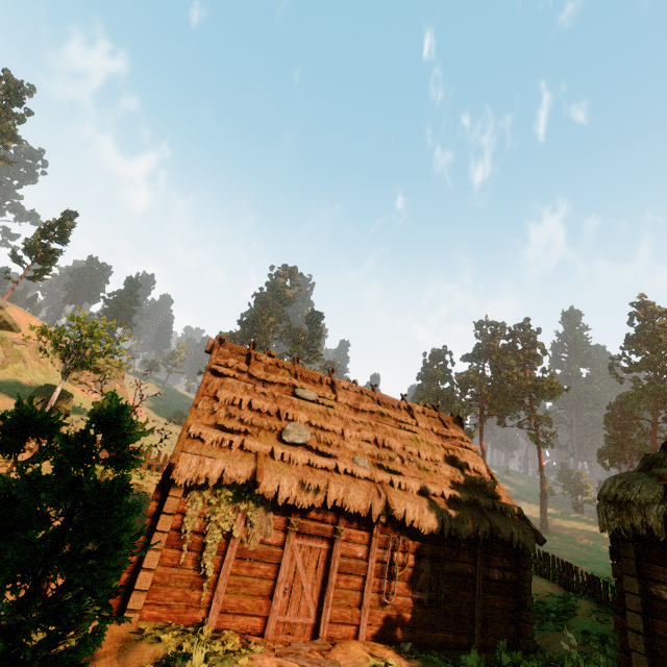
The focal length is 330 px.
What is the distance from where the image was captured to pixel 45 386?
3234 cm

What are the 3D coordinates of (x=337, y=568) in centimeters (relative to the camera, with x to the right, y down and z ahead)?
(10, 641, 910)

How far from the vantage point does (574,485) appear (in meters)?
72.3

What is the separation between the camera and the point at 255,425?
10.3m

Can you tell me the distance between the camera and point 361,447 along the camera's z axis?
454 inches

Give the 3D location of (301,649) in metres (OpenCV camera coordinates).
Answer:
(-0.72, 7.12, 7.50)

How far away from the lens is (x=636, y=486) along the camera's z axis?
8539mm

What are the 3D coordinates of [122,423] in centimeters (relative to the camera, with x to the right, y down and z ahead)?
(-253, 108, 400)

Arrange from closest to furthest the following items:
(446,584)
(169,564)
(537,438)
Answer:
1. (169,564)
2. (446,584)
3. (537,438)

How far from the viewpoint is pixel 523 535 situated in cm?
1148

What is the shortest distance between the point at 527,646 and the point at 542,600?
5.85m

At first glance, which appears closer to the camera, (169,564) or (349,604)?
(169,564)

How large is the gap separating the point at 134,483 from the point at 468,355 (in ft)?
196

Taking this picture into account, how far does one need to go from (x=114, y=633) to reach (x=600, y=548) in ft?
212

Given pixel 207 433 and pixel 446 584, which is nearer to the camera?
pixel 207 433

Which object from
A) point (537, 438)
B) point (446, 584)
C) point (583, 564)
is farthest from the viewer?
point (537, 438)

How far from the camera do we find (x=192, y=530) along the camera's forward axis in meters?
8.15

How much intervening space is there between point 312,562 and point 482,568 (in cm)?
585

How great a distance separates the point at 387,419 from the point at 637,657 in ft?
29.0

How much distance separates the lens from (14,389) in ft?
110

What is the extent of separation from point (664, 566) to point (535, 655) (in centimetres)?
516

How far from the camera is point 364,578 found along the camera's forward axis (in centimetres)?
939
